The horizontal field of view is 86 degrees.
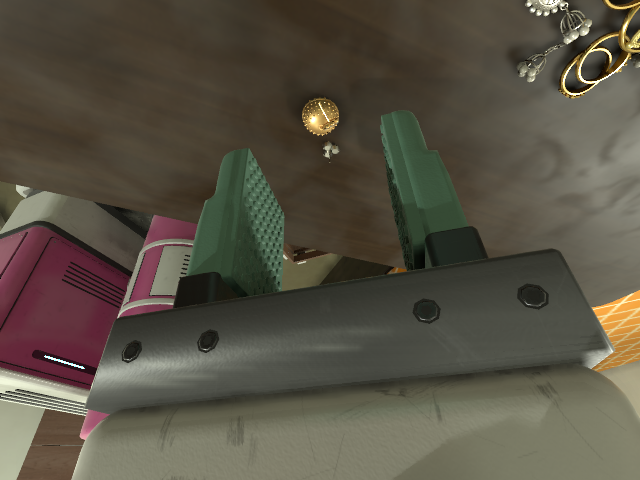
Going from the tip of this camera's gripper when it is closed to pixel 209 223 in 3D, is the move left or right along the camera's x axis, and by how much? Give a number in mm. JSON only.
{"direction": "left", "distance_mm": 34}

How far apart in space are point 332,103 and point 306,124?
0.015 m

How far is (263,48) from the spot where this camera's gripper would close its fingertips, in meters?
0.057

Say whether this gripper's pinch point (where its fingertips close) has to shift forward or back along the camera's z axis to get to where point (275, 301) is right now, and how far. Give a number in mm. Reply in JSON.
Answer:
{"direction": "back", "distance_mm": 58}

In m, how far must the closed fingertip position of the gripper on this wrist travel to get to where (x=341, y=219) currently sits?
0.095

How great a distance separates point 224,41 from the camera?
0.134 m

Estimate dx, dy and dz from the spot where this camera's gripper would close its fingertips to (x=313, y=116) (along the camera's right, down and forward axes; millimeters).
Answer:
(-5, -29, 23)

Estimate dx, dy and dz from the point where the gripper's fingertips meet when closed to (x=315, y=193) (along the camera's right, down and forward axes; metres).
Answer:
(-0.005, -0.002, 0.074)

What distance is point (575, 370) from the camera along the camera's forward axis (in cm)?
5.2

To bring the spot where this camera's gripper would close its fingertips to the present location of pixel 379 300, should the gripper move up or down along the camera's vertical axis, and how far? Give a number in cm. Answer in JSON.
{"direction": "down", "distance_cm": 3.7}

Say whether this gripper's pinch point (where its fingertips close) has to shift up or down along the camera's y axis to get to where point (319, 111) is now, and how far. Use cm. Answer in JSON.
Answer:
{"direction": "up", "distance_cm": 3.1}

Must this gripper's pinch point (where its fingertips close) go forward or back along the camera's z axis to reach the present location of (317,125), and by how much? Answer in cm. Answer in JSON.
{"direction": "forward", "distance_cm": 2.6}

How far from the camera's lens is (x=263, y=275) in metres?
0.108

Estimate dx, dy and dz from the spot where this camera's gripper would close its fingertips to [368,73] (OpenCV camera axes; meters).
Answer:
(0.019, -0.046, 0.017)

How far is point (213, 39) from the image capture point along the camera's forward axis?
133 mm

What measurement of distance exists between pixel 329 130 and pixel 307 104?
0.015 metres

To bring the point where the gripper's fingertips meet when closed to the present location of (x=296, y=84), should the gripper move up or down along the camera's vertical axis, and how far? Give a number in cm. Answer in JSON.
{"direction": "up", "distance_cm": 4.2}

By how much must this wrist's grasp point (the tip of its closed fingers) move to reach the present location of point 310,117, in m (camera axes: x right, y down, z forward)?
(-0.006, -0.029, 0.024)

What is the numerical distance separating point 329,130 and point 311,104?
0.55 inches

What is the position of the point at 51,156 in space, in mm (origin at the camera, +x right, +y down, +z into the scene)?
(-137, -43, 175)
